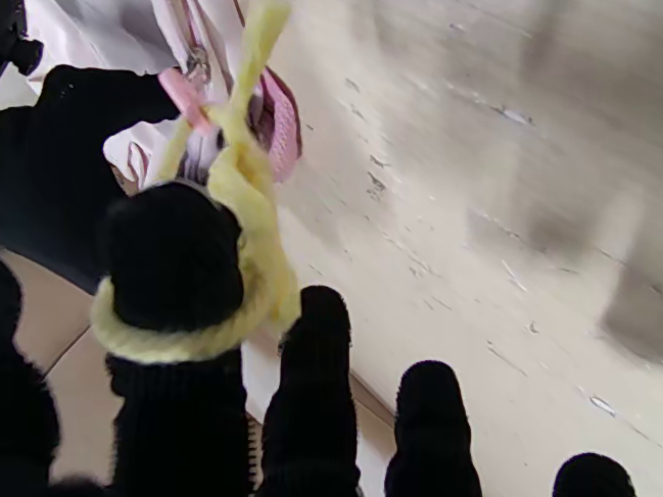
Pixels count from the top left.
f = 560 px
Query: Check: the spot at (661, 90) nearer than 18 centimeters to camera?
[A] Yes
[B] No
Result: A
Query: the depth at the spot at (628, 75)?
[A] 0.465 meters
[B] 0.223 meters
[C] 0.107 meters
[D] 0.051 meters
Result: C
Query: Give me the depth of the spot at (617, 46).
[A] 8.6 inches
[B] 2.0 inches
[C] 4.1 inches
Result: C
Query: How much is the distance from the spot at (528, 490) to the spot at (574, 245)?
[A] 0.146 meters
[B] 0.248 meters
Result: B
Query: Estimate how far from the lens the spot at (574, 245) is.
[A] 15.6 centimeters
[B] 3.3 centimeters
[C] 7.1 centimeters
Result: A
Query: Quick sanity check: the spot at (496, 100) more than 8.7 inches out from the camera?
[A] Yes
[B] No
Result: B
